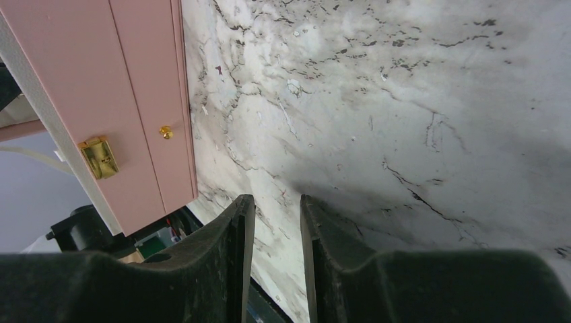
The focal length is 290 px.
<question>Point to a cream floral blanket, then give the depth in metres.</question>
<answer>I can't tell, because I don't see any cream floral blanket.</answer>
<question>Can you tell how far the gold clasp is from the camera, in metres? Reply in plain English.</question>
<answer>Seen from the camera, the gold clasp lies at a depth of 0.192 metres.</answer>
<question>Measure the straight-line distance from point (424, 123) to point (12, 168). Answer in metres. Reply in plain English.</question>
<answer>A string stretched from point (424, 123) to point (12, 168) would measure 0.757 metres.</answer>
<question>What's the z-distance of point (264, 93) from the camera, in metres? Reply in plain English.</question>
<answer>The image puts point (264, 93) at a depth of 0.140 metres.</answer>
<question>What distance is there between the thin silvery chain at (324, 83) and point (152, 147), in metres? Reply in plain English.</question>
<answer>I can't spot any thin silvery chain.</answer>
